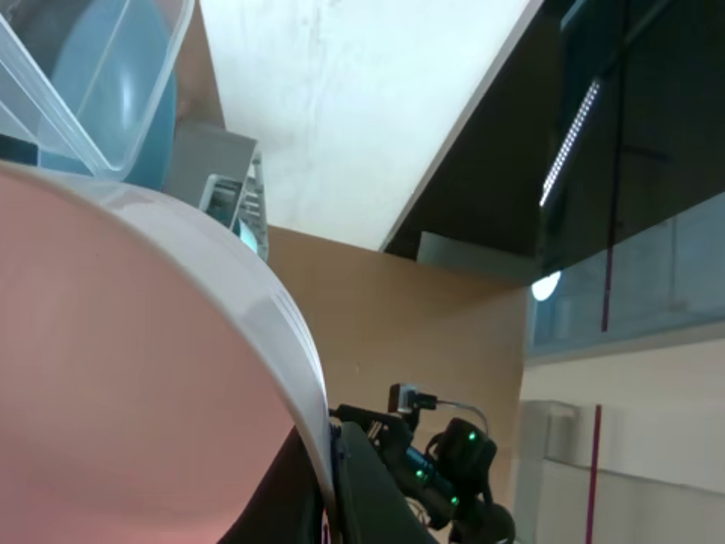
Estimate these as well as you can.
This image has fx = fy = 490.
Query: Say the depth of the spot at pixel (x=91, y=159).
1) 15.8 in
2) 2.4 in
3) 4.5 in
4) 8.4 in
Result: 4) 8.4 in
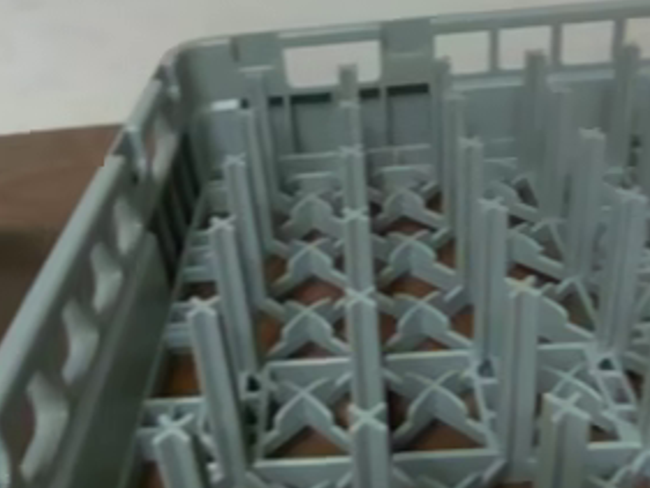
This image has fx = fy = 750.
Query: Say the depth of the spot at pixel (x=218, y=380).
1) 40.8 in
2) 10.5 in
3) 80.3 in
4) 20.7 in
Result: 2) 10.5 in
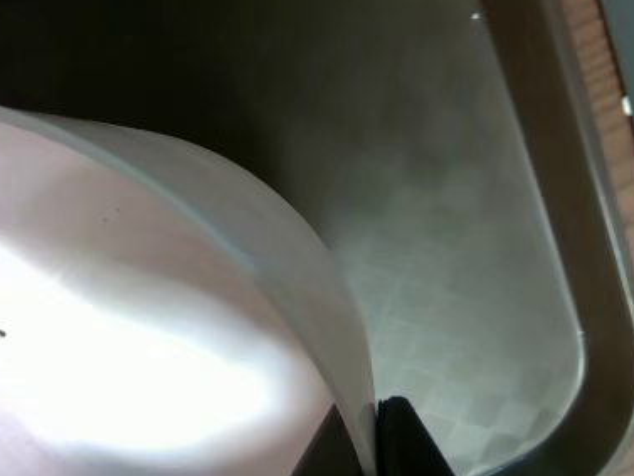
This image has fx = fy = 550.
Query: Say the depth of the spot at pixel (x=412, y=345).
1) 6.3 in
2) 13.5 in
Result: 1) 6.3 in
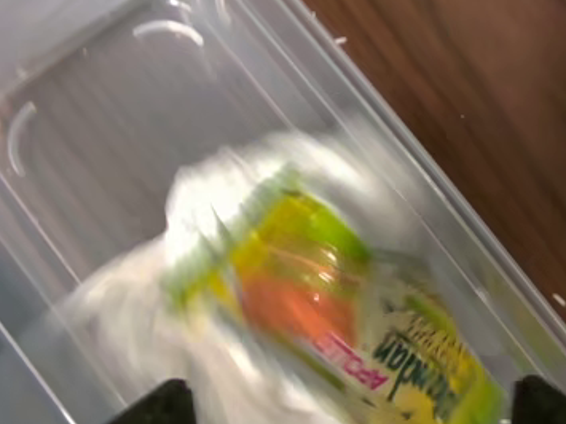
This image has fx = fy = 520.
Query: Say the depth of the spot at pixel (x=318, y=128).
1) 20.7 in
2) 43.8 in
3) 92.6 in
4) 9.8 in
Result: 4) 9.8 in
